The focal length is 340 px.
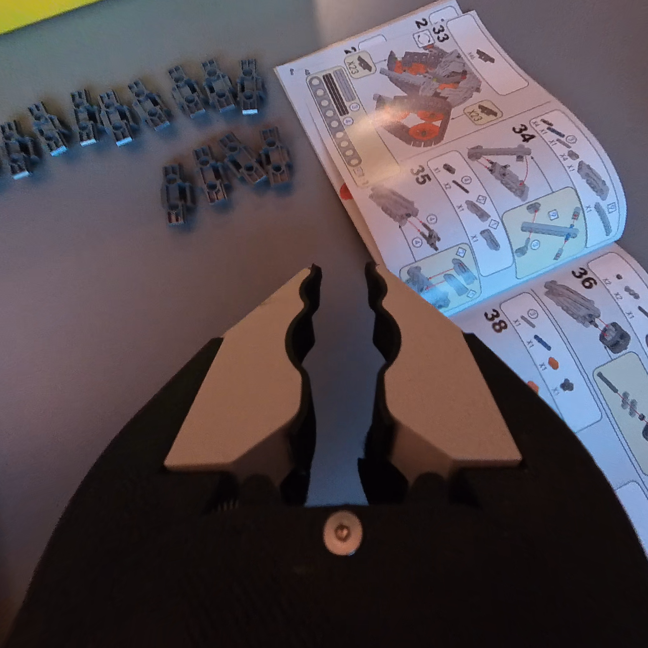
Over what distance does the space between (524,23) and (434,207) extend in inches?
6.07

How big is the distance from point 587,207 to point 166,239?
0.223m

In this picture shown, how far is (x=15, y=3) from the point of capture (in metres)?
0.207

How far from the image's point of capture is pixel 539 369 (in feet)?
0.527

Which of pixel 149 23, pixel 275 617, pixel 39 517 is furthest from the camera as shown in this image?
pixel 149 23

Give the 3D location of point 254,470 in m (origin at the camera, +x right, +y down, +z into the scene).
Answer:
(-0.013, 0.028, 0.069)

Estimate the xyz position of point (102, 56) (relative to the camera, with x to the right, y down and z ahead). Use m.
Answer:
(-0.141, -0.174, 0.215)

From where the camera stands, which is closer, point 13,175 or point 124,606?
point 124,606

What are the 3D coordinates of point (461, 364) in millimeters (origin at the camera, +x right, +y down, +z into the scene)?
(35, 10, 84)

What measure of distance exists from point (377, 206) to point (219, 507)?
0.477ft

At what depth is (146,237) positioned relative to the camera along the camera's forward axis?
19.7 cm

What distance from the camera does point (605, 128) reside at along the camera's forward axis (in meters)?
0.177

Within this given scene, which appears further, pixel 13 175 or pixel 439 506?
pixel 13 175

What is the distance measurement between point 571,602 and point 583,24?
29.8cm

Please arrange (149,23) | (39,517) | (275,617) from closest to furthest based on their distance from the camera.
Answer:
(275,617) < (39,517) < (149,23)

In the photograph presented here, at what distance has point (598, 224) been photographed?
15.5cm

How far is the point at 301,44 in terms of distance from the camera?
20.3cm

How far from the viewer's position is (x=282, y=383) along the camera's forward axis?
0.082m

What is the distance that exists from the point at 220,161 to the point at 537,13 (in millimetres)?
222

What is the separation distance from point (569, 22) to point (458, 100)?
99 millimetres

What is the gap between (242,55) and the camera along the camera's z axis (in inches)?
8.11

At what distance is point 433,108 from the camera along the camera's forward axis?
18.2cm

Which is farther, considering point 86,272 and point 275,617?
point 86,272
